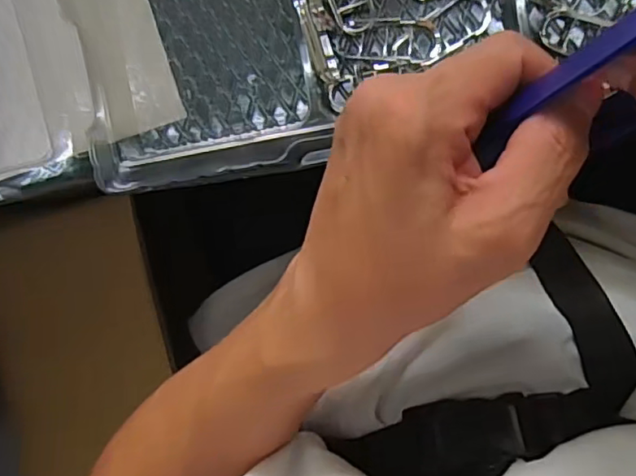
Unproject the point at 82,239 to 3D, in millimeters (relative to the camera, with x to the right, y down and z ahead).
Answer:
(-244, -1, 619)

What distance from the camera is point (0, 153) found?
13.42 inches

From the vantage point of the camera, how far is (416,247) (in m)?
0.191

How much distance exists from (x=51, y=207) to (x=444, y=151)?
1.608ft

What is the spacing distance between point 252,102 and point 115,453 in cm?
19.4

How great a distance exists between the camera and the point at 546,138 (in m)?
0.184

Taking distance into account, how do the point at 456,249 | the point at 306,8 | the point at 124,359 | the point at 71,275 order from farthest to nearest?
the point at 124,359 > the point at 71,275 > the point at 306,8 > the point at 456,249

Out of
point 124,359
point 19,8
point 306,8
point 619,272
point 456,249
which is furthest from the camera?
point 124,359

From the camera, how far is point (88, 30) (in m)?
0.296

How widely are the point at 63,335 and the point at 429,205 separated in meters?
0.524

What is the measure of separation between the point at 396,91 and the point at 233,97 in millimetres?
138

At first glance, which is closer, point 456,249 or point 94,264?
point 456,249

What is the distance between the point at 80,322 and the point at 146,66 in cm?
39.6

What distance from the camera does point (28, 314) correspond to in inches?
22.55

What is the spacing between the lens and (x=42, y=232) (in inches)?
22.41

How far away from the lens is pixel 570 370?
11.26 inches

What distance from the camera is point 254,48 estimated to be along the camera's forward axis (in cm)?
30.0

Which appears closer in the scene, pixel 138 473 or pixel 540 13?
pixel 540 13

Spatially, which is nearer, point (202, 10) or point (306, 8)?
point (306, 8)

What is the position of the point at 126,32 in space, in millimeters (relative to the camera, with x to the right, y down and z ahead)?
(-102, -111, 305)

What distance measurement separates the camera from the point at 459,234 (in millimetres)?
187

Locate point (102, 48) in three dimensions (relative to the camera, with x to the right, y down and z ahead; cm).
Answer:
(-11.3, -10.0, 30.0)
